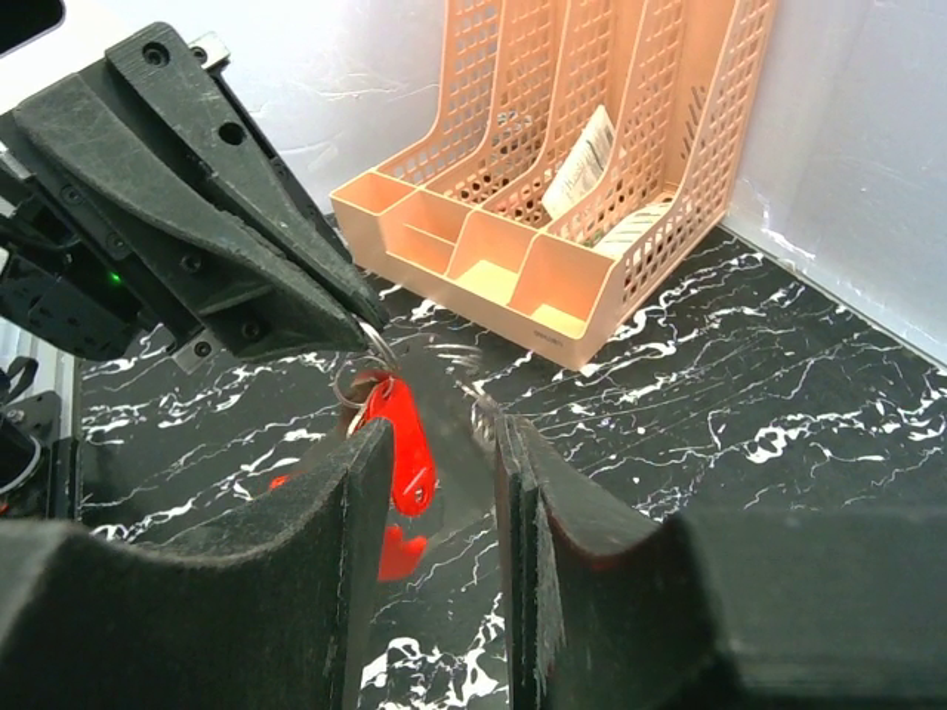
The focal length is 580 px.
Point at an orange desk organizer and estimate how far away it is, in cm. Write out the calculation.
Pixel: (446, 221)
Edge pixels: (443, 71), (725, 211)
Apparent size = √((725 − 443)² + (211 − 71)²) = 315 px
Physical size ≈ 36.5 cm
Depth = focal length × physical size ÷ apparent size = 580 × 36.5 ÷ 315 = 67.2 cm
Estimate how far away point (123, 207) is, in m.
0.169
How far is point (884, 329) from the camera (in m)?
0.532
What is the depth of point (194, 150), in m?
0.174
